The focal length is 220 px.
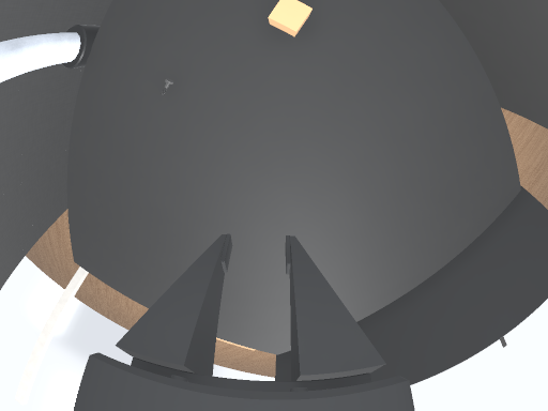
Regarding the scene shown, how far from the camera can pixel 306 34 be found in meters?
0.239

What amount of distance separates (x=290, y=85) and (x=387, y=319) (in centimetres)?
71.4

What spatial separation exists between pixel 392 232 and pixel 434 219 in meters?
0.113

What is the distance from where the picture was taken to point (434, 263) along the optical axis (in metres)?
0.499

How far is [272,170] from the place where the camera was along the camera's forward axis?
0.364m

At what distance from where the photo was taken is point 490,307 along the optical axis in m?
0.311

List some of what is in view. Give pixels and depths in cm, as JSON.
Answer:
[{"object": "block", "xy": [289, 16], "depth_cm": 19.7}, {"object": "bolt", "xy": [167, 85], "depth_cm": 27.3}]

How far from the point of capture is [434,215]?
1.325 feet

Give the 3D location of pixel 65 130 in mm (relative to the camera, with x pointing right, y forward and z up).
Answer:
(-706, 468, 256)

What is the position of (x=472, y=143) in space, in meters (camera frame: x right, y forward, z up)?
(0.404, 0.301, 0.125)

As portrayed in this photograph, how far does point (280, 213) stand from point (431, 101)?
349mm

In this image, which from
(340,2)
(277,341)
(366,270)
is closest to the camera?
(340,2)

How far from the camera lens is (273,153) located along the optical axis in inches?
13.66

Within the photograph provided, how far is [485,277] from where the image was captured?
366mm

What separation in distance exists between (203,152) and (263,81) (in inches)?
6.00

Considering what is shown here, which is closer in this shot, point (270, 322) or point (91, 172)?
point (91, 172)

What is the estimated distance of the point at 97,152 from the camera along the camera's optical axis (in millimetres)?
345

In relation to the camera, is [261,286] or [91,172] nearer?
[91,172]
